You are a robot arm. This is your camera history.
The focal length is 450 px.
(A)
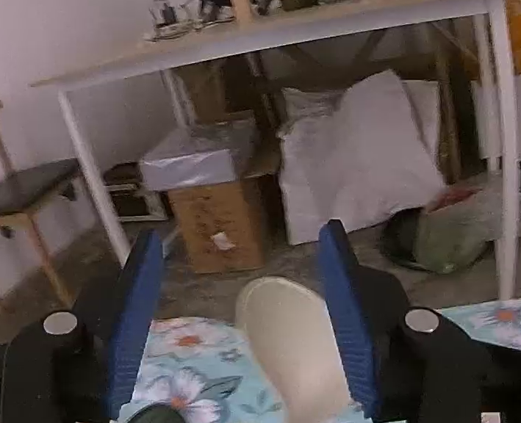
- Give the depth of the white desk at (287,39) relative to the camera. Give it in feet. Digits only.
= 2.7
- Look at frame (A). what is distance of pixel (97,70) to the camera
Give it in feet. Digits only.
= 3.4
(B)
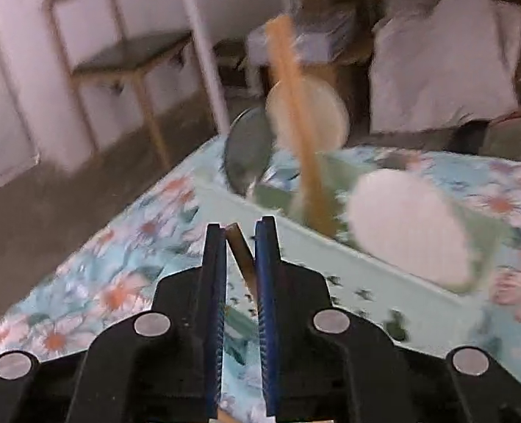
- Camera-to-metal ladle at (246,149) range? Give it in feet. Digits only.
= 1.0
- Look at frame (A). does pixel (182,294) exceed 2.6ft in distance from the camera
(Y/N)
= Y.
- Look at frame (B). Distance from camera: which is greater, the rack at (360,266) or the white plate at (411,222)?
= rack
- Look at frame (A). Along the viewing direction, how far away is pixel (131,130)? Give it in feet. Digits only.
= 7.0
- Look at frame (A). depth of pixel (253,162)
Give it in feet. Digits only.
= 4.4
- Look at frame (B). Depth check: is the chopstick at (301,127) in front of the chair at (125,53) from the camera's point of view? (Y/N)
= Y.
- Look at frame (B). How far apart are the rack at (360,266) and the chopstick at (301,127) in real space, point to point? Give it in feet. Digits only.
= 0.3
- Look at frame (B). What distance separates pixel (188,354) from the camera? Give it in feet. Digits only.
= 0.3
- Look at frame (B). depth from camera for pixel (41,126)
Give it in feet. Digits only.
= 5.5
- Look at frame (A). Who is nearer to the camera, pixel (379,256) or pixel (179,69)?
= pixel (379,256)
